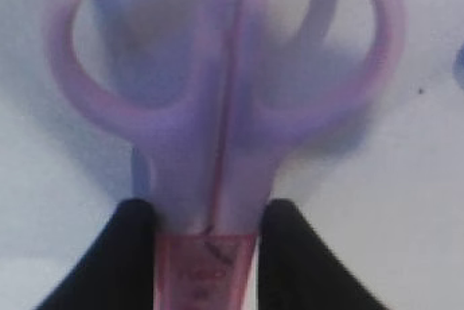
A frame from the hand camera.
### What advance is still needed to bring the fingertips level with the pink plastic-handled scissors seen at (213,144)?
About 1.0 centimetres along the axis.

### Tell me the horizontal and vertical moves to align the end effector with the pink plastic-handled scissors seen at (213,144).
It needs 0.1 centimetres to the right and 2.0 centimetres up.

